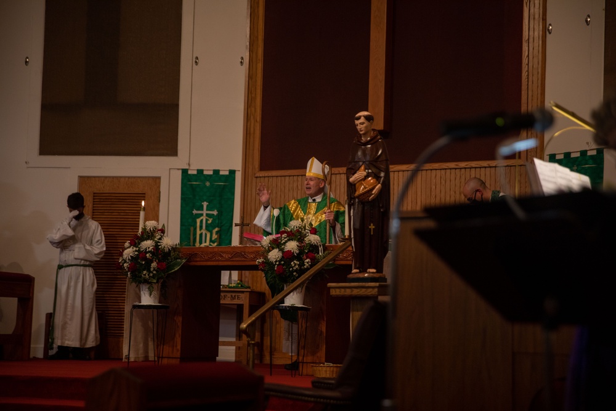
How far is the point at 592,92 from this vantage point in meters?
7.46

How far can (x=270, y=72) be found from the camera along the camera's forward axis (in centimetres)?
905

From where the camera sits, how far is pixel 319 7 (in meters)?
8.95

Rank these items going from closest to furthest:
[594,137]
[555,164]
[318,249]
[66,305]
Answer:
[594,137], [555,164], [318,249], [66,305]

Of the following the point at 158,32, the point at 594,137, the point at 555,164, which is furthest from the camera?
the point at 158,32

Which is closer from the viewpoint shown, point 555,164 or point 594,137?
point 594,137

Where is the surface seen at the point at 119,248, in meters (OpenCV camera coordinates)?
(-2.28, 0.52, 8.82)

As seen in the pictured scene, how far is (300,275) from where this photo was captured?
620 centimetres

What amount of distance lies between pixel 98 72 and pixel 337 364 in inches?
212

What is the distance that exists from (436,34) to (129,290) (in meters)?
4.52

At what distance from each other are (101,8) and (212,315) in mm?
4732

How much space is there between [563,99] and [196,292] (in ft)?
14.0

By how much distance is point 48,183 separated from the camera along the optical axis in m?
9.10

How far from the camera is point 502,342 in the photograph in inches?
118

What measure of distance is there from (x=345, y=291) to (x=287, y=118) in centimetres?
428

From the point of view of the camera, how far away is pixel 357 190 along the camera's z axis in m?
5.21

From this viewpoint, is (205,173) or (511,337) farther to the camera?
(205,173)

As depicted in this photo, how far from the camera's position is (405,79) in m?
8.50

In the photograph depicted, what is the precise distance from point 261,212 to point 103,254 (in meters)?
1.84

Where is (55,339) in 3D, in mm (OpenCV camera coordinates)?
(-2666, 1409, 7664)

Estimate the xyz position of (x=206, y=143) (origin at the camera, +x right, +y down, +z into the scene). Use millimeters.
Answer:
(-1257, -772, 9016)

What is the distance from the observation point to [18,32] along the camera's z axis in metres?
9.38
